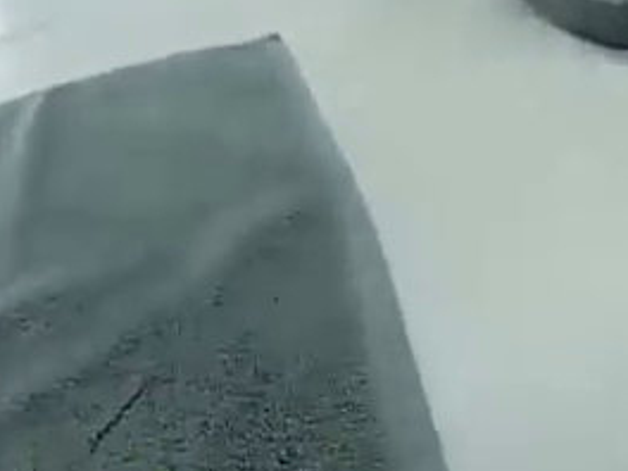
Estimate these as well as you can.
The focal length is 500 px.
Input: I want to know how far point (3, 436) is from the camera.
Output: 11.2 centimeters.
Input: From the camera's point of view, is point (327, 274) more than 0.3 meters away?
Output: No.
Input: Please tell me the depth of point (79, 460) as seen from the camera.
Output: 11.0 centimeters.
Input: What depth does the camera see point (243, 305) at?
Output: 14.1 centimeters.
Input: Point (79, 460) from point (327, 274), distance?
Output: 8.8 centimeters.
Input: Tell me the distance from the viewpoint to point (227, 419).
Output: 12.0 centimeters.
